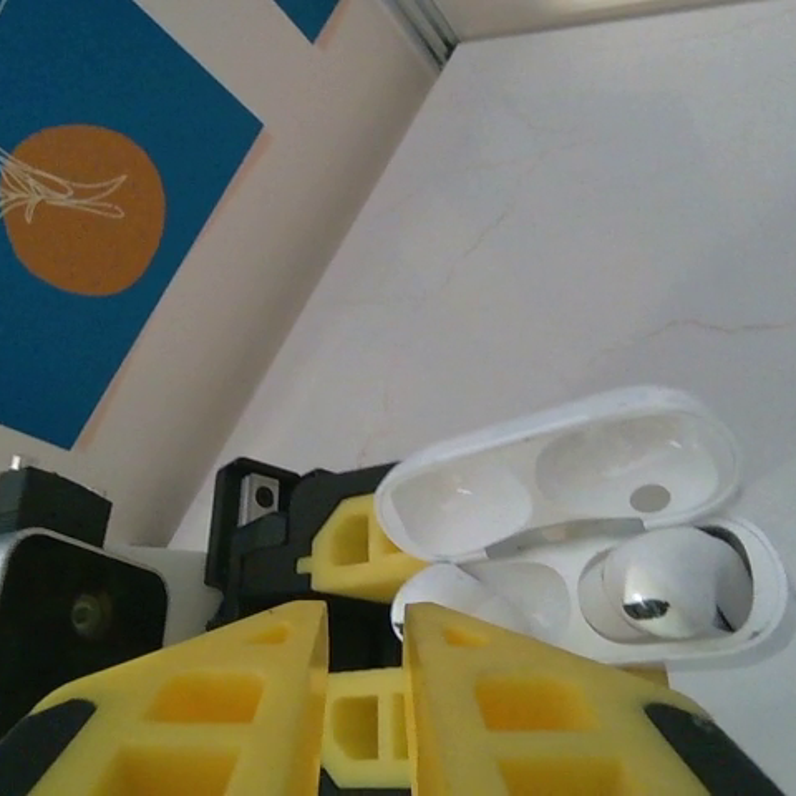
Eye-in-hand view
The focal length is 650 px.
If I push the white earbud located at (x=675, y=584) from its right side, will it move toward the centre or away from the centre of the photo? Return JSON.
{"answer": "toward the centre"}
To drag the white earbud located at (x=675, y=584) toward the centre of the photo, which way should it be pulled, right or left? Return JSON.
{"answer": "left"}
